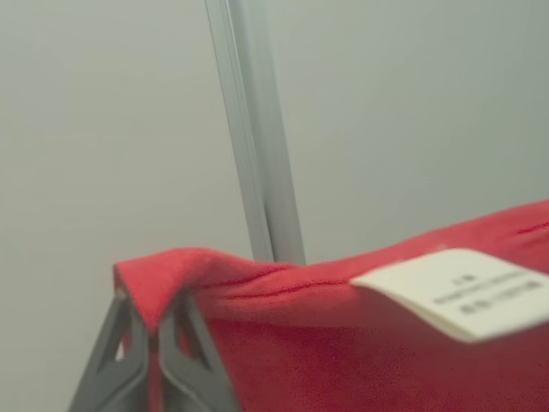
Query: which of pixel (164, 206) and pixel (530, 131) does the camera see from farther away
Use a full sentence.
Result: Comparing pixel (164, 206) with pixel (530, 131), the object at greater depth is pixel (530, 131).
Query: Between pixel (279, 105) and pixel (192, 18), how far is it (mm)? Use a full sentence.
Result: From pixel (192, 18) to pixel (279, 105) it is 140 mm.
Query: What's the distance to pixel (279, 105) from the camera position (mm)? Use a full sentence.
Result: Measured from the camera, pixel (279, 105) is 609 mm away.
